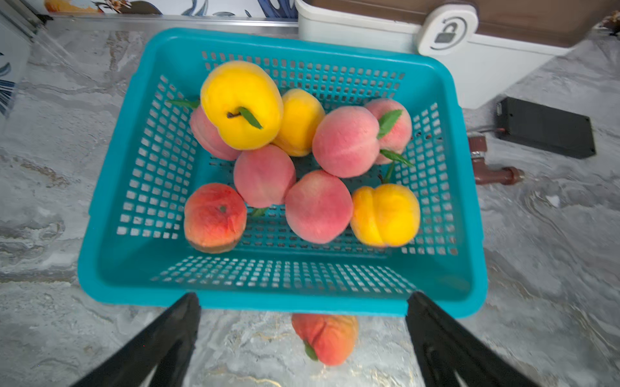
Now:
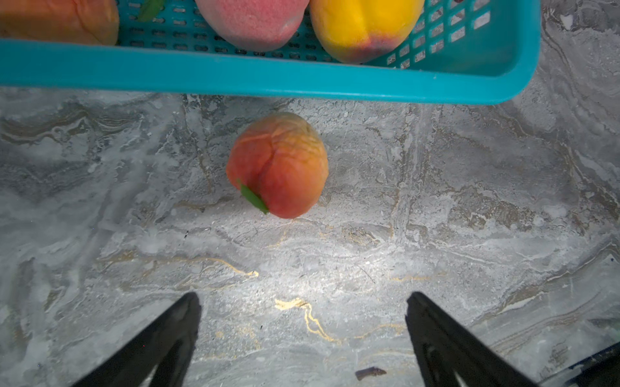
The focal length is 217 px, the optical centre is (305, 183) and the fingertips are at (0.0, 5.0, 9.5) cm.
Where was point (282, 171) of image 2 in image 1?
[329, 337]
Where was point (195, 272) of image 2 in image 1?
out of view
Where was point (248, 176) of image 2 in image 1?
[308, 335]
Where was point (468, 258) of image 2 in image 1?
out of view
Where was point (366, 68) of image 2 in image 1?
[379, 300]
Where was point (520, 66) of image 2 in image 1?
[474, 295]
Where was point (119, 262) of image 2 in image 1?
[214, 375]
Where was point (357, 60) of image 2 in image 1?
[376, 249]
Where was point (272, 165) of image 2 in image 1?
[323, 332]
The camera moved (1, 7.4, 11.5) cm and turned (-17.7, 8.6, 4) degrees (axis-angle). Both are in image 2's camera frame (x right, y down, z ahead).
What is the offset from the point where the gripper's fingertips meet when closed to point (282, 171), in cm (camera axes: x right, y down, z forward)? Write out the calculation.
In image 1: (329, 337)
Lens distortion: small, but non-square pixels can throw off triangulation
Estimated depth ≈ 12.6 cm
Right of the camera = (x - centre x) * depth / focal length = (282 - 305) * 12.6 / 217 = -1.3 cm
Down from the camera = (y - centre y) * depth / focal length = (171 - 183) * 12.6 / 217 = -0.7 cm
Offset = (right, down, depth) - fingertips = (-1.3, -0.7, 12.6) - (0.0, 5.0, 9.5) = (-1.3, -5.7, 3.1) cm
Would the fingertips close on that exact spot? no
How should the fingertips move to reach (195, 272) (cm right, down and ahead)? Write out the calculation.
In image 1: out of view, so can't triangulate
Estimated depth ≈ 17.6 cm
Right of the camera ≈ -8.9 cm
Down from the camera ≈ 6.8 cm
Offset = (right, down, depth) - fingertips = (-8.9, 6.8, 17.6) - (0.0, 5.0, 9.5) = (-8.9, 1.8, 8.1) cm
Would the fingertips close on that exact spot? no
